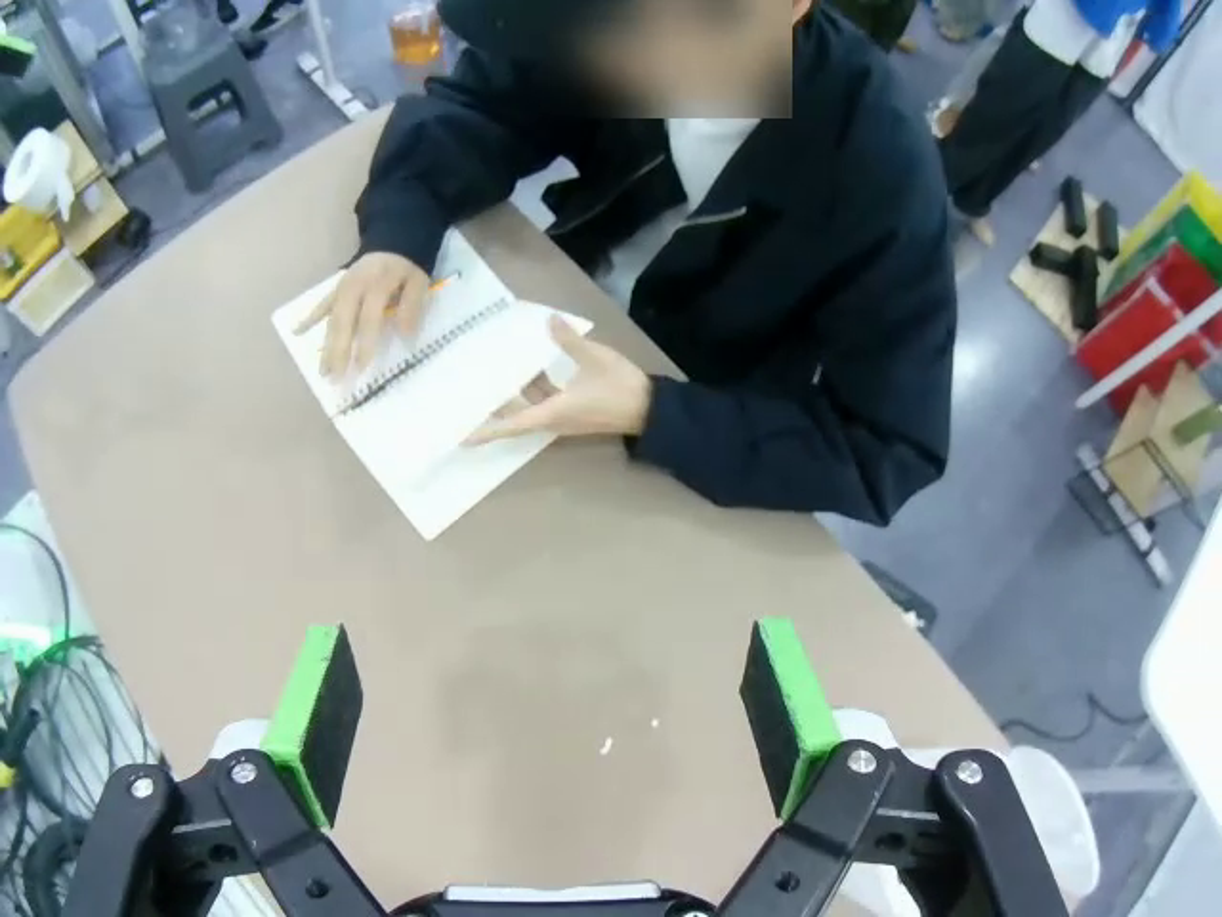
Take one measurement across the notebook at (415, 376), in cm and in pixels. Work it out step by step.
True size ~ 20.7 cm
Edges: (342, 435), (512, 299)
Size in pixels = sqrt((512 - 342)**2 + (435 - 299)**2) = 218 px
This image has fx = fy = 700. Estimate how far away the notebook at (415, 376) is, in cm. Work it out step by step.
Depth = focal length * true size / size in pixels = 700 * 20.7 / 218 = 66.5 cm
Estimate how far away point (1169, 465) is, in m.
1.317
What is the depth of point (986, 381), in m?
1.735
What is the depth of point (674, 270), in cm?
65.2
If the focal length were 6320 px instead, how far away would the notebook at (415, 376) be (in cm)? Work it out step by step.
Depth = focal length * true size / size in pixels = 6320 * 20.7 / 218 = 600.1 cm
